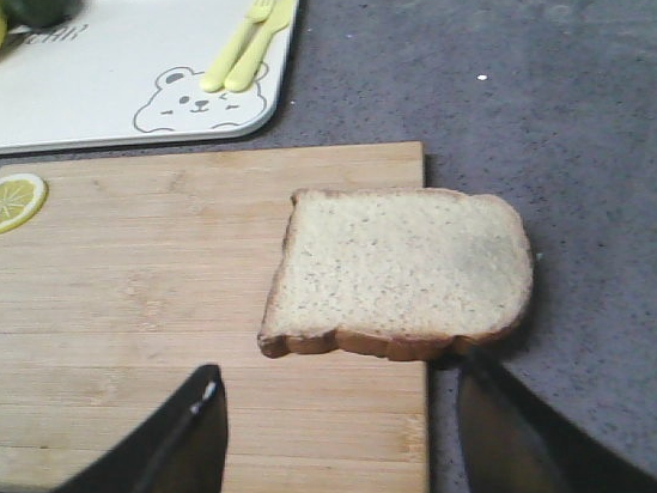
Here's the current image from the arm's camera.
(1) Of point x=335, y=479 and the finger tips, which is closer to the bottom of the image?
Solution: point x=335, y=479
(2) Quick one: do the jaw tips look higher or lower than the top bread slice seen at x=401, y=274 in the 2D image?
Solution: lower
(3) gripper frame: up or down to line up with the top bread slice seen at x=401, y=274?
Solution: down
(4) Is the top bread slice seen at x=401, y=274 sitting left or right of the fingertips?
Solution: right
